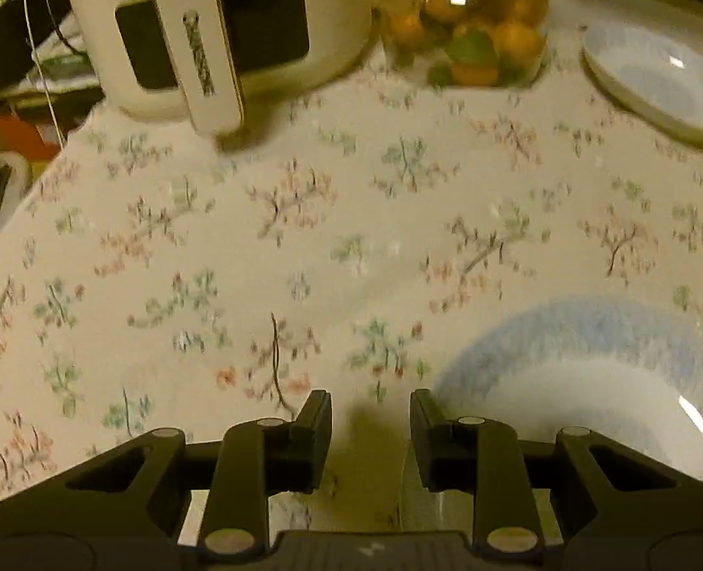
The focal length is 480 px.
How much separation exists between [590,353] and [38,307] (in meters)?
0.302

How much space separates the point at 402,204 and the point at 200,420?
15.9cm

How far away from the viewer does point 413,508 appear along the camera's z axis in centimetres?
16.0

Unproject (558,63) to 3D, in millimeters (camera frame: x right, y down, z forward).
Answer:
(180, -195, 358)

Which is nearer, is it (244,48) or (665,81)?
(244,48)

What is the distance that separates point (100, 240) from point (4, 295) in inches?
3.12

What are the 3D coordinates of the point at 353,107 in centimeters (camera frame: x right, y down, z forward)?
(0.1, -12.3, 31.3)

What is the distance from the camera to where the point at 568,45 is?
14.98 inches

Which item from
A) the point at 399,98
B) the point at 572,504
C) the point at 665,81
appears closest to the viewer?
the point at 572,504

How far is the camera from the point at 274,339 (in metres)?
0.225

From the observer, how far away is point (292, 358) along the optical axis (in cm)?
22.0

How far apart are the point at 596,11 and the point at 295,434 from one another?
0.516 m

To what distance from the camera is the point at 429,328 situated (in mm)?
224

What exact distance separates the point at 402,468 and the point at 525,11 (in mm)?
336

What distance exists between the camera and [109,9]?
0.251 m

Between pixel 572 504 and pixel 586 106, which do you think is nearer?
pixel 572 504

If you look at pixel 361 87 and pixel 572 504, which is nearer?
pixel 572 504

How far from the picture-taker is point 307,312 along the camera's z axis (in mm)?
232

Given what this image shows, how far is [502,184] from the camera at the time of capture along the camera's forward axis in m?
0.274

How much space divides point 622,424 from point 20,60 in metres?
0.928

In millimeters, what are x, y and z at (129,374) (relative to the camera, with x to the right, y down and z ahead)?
(-111, 44, 218)

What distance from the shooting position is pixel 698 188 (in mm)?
277

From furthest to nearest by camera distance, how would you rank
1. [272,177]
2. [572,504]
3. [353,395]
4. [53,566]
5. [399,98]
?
[399,98] → [272,177] → [353,395] → [572,504] → [53,566]
